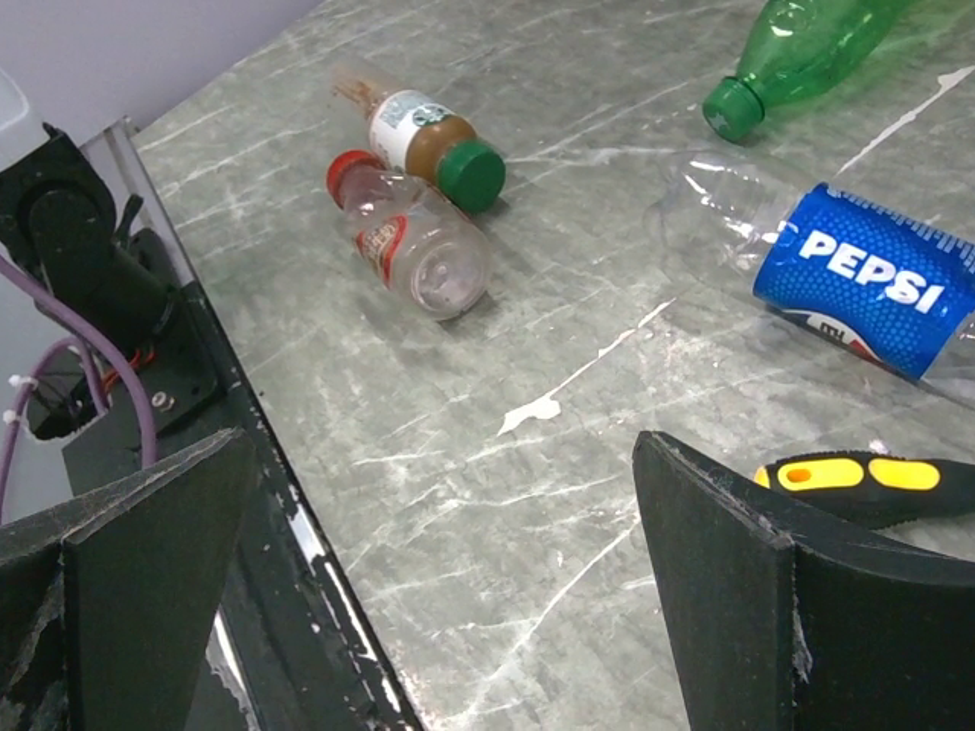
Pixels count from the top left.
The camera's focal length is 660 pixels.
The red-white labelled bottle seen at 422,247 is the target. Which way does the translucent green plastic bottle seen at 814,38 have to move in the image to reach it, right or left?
Left
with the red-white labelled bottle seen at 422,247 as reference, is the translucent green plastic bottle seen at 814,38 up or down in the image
Up
